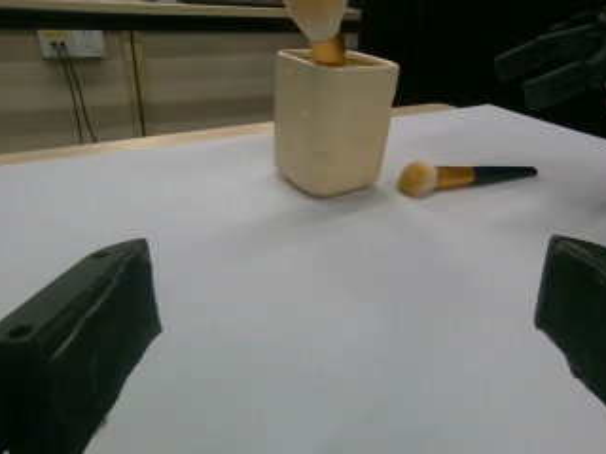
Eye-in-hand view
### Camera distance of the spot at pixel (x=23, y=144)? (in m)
Approximately 1.283 meters.

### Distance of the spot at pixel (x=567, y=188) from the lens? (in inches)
Approximately 16.4 inches.

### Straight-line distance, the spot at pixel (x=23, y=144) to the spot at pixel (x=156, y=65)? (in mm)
Approximately 490 millimeters.

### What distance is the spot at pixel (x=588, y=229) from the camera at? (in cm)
Approximately 34.2 centimeters.

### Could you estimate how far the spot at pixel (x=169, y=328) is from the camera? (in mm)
Approximately 217 millimeters.

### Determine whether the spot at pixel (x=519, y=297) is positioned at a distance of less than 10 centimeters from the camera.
No.

